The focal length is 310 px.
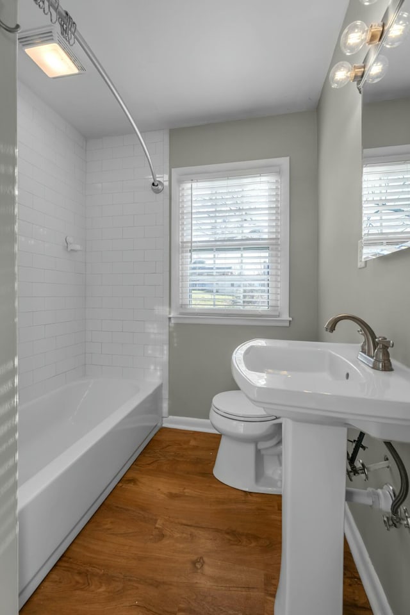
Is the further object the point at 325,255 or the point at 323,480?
the point at 325,255

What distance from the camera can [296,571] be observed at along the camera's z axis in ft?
2.90

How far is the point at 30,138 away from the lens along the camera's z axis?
6.91 feet

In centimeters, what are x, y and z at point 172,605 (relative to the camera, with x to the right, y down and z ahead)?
(-12, 108, 111)

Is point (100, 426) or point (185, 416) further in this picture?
point (185, 416)

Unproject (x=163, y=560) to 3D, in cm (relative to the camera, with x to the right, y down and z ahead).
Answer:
(-18, 107, 130)

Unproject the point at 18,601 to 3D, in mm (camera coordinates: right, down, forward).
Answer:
(-655, 1036, 1078)

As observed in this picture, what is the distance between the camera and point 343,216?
5.35ft

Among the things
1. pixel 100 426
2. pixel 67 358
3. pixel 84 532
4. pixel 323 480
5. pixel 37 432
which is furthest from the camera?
pixel 67 358

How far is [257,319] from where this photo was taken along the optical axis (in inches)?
94.3

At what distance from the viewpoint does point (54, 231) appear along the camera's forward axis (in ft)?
7.77

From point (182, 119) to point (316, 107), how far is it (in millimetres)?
1013

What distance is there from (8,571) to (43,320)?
1.62 meters

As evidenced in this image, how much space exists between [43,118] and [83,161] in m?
0.49

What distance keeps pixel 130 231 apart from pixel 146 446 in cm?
174

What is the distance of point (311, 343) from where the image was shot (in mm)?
1355

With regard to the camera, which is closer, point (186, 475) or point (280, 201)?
point (186, 475)

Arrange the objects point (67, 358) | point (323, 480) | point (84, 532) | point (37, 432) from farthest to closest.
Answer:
point (67, 358), point (37, 432), point (84, 532), point (323, 480)

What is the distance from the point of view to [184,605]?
111 centimetres

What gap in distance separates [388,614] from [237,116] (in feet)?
9.40

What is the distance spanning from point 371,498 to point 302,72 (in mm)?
2300

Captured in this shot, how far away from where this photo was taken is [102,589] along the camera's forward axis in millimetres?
1168

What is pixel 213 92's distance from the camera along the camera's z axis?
2119mm
